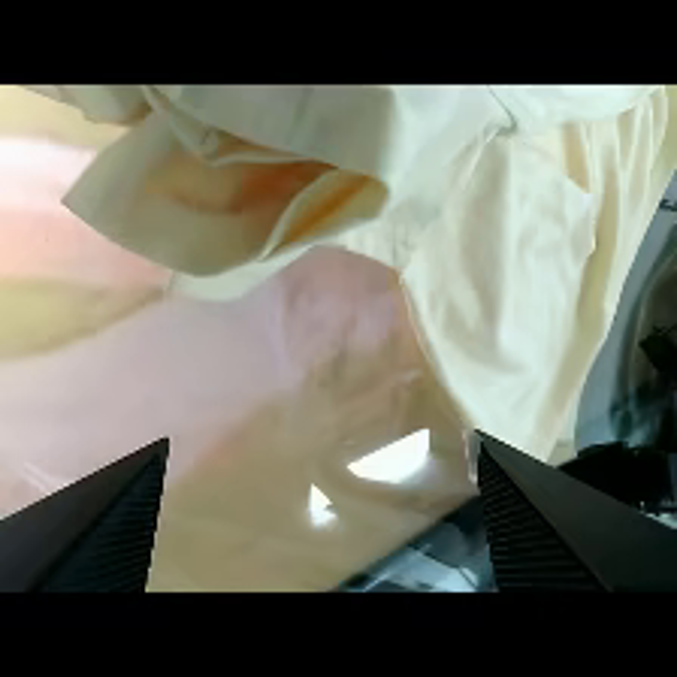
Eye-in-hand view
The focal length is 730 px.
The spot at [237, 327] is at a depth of 34 cm.
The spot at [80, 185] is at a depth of 23 cm.
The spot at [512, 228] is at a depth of 44 cm.
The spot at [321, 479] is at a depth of 42 cm.
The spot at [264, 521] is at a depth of 40 cm.
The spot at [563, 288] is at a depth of 54 cm.
